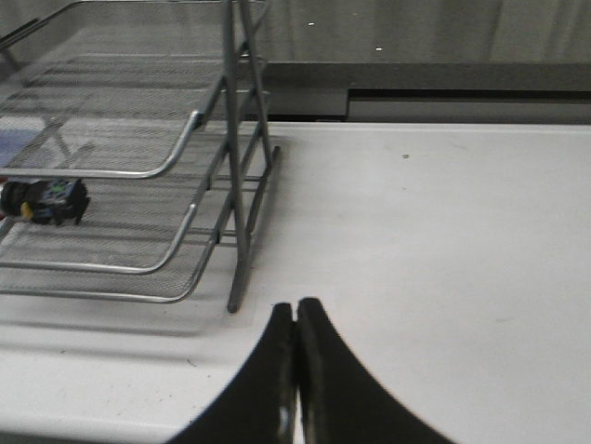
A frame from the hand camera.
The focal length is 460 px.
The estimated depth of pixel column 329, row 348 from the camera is 8.7 cm.
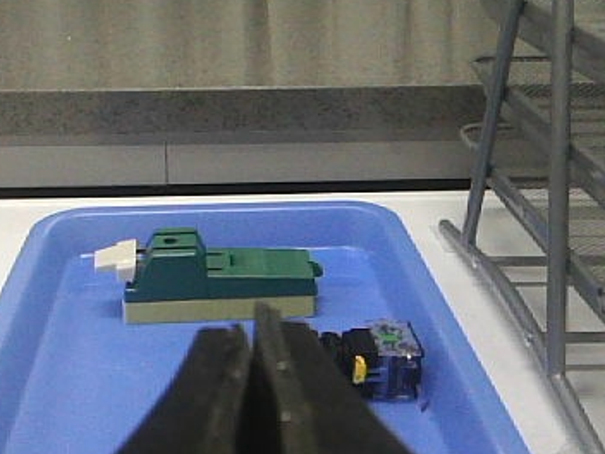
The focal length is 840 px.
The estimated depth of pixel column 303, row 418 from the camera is 8.8 cm.
